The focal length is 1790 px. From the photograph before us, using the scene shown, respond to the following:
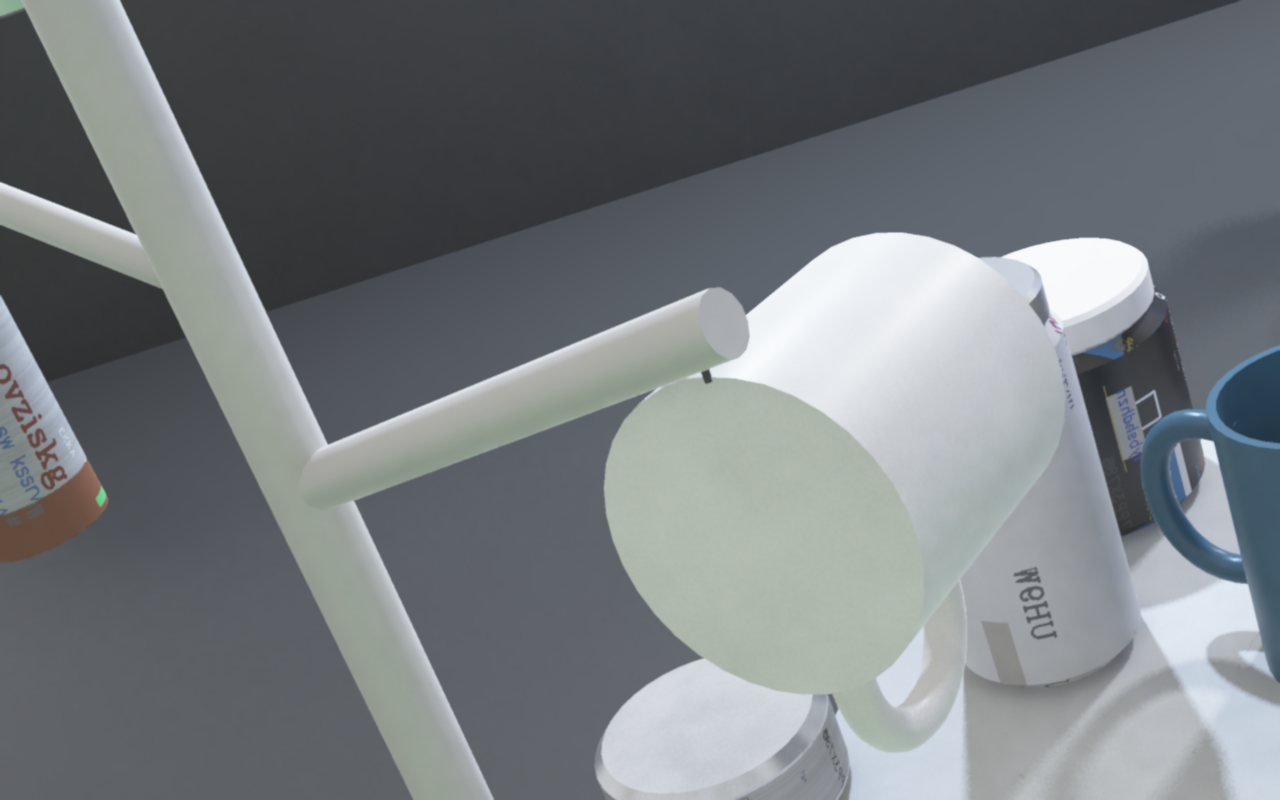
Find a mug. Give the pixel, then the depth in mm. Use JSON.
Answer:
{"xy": [1243, 481], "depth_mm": 552}

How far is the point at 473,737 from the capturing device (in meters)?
0.732

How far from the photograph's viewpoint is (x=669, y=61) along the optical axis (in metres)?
1.270

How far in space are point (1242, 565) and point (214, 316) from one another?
375 millimetres

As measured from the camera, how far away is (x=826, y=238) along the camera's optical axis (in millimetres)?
1100

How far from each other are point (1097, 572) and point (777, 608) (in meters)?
0.286

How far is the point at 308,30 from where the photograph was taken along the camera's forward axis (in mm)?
1272

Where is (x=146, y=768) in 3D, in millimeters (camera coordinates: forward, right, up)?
(802, -221, -165)

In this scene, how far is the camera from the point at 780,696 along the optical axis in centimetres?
61.9

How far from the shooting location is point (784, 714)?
60.9 centimetres

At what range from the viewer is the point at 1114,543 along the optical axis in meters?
0.619

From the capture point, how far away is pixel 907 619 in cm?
34.0

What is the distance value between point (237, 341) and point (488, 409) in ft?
0.222

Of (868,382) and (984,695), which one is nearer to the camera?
(868,382)

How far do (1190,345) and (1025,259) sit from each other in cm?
14.2

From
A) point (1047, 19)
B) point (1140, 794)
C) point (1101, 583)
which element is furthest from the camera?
point (1047, 19)

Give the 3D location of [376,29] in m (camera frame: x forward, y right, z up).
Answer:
(1.270, -0.186, 0.262)

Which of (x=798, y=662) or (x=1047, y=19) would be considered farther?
(x=1047, y=19)
